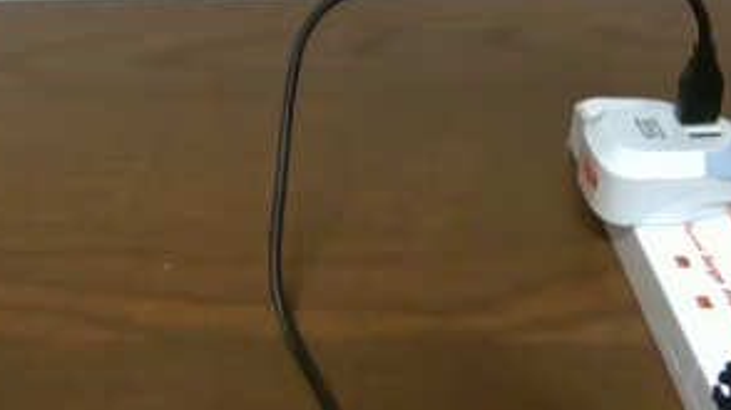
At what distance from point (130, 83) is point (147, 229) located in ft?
0.48

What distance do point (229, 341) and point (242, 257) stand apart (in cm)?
4.9

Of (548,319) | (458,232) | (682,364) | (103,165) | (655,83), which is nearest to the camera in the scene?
(682,364)

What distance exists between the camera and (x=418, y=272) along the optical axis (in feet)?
1.16

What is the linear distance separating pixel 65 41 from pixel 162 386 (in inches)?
12.74

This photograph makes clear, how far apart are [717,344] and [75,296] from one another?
0.25 m

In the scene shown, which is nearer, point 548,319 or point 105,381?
point 105,381

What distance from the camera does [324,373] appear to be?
12.25 inches

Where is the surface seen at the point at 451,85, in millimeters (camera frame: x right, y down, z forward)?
(50, -72, 479)

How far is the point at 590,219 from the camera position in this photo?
37.8 centimetres

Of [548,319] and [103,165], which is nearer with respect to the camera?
[548,319]

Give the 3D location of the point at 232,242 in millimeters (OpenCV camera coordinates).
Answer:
(-61, 16, 369)

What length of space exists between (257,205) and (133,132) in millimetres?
102

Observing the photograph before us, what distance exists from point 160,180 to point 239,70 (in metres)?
0.12

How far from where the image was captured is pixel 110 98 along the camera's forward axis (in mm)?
475

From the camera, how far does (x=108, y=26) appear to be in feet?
1.82

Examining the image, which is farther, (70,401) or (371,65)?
(371,65)

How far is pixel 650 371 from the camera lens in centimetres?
30.9

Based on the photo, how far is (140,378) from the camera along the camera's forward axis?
309 millimetres

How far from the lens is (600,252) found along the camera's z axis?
0.36 m

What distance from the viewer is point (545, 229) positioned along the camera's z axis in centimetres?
37.4

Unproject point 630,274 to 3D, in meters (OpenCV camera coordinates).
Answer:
(0.109, 0.028, 0.345)

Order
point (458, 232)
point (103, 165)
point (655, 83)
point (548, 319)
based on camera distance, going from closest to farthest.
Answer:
1. point (548, 319)
2. point (458, 232)
3. point (103, 165)
4. point (655, 83)
